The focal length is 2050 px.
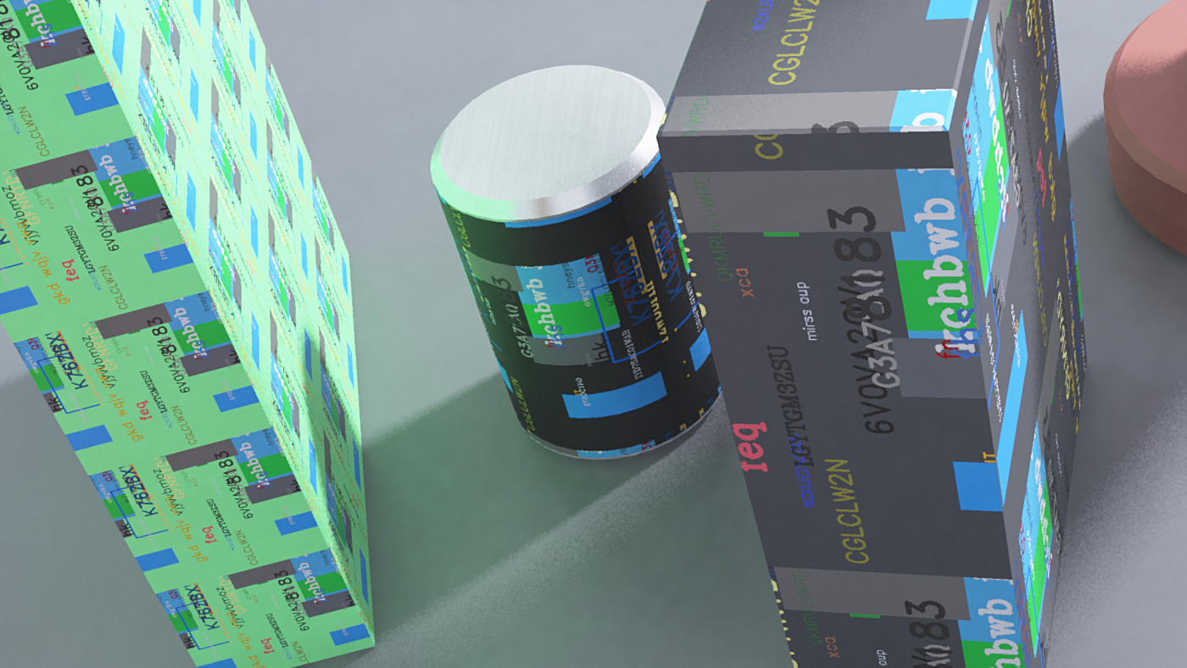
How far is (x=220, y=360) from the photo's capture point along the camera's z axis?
0.549 metres

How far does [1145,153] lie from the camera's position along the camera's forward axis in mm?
666

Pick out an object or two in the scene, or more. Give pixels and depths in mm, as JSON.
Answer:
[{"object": "can", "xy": [578, 259], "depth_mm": 606}]

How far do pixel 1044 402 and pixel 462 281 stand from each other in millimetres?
263

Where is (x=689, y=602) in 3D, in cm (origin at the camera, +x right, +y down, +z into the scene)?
(2.9, 8.1, 61.5)

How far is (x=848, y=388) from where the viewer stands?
0.473 metres

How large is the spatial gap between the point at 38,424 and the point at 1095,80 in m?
0.408

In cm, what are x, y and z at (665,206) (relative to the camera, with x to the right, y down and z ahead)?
(2.2, -3.8, 61.6)

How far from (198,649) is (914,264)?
0.928ft

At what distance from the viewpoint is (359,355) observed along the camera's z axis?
0.735m

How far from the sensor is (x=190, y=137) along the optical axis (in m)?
0.561

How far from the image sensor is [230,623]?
2.018ft

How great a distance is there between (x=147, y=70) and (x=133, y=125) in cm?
3.4

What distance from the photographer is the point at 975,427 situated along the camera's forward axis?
1.546 ft

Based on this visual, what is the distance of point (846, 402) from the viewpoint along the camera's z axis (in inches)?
18.76

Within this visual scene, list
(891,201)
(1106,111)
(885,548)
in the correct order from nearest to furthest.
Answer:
(891,201), (885,548), (1106,111)

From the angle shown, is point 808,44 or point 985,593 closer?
point 808,44

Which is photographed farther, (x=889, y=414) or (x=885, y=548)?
(x=885, y=548)
